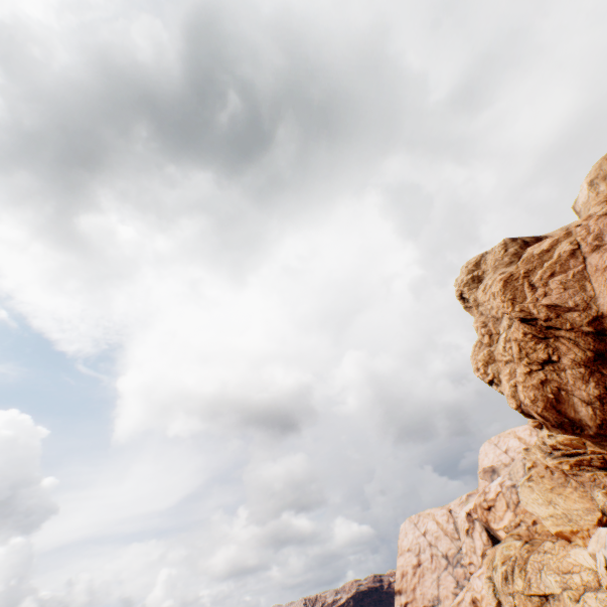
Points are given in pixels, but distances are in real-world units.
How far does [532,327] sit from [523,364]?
2.58 m

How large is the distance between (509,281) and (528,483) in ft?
214

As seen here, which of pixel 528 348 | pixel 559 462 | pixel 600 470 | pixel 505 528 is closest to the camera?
pixel 528 348

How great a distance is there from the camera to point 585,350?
17996 mm

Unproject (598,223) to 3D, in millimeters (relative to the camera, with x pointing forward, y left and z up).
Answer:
(18693, -17808, 4717)

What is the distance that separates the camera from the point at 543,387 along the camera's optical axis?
2008 cm

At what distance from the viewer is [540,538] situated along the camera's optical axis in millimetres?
64394

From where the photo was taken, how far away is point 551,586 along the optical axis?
5401 centimetres

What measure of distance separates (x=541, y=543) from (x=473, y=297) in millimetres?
63639

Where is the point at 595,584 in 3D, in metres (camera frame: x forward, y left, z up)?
(49.58, -46.86, -44.38)

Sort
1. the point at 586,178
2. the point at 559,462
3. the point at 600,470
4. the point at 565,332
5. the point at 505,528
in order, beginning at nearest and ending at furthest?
the point at 565,332, the point at 586,178, the point at 600,470, the point at 559,462, the point at 505,528

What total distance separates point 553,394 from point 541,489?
5999 centimetres

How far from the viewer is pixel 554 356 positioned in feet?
63.5

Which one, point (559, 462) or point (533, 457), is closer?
point (559, 462)

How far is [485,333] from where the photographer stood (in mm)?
26381

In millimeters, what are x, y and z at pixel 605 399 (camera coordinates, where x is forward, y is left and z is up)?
(17336, -16932, -5286)

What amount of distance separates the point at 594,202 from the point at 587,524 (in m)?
57.2

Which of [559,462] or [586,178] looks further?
[559,462]

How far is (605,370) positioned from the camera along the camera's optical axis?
683 inches

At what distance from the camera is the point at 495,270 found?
106ft

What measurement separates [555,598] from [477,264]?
6158 centimetres

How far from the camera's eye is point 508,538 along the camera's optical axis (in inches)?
2655

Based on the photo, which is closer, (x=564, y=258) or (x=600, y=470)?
(x=564, y=258)
